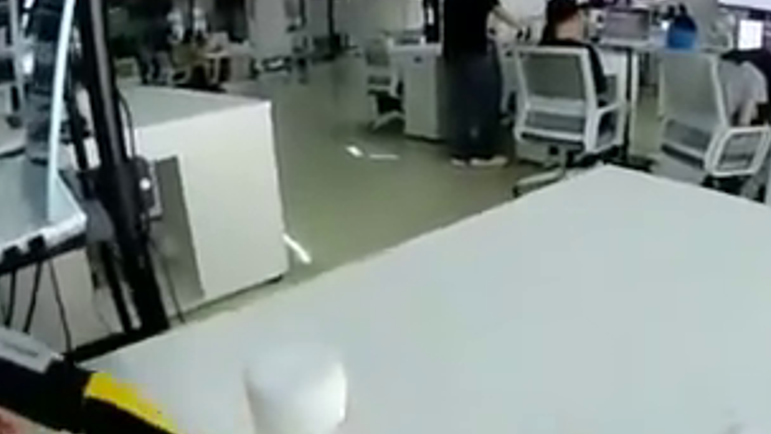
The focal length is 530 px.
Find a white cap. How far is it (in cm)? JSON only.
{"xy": [295, 381], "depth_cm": 15.2}
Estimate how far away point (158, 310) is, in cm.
59.8
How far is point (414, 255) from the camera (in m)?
0.643
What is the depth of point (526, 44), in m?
2.663
